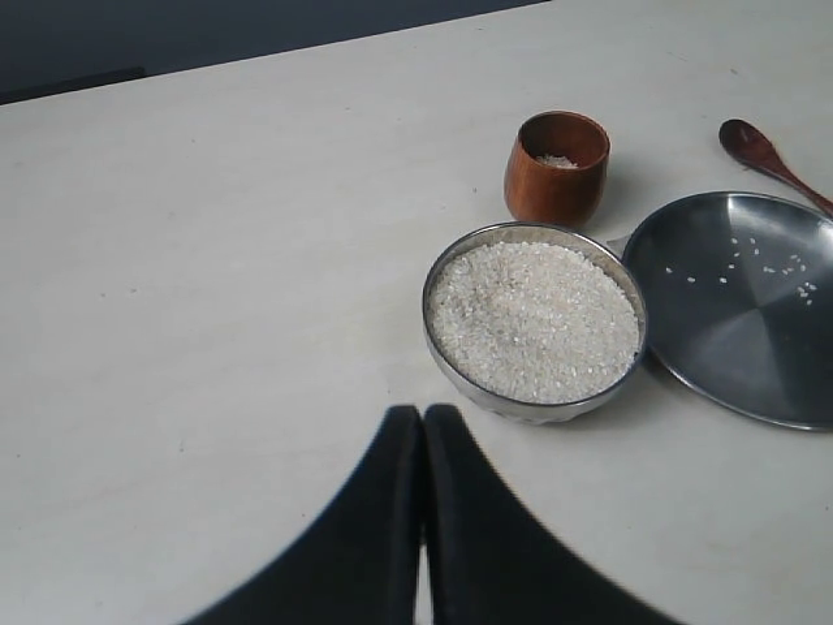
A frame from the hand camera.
Find the true width of the bowl at (516, 231). Use meters. Leave out the unit. 0.136
Is the spoon at (747, 146) farther from the camera than the bowl at (516, 231), or is it the other way around? spoon
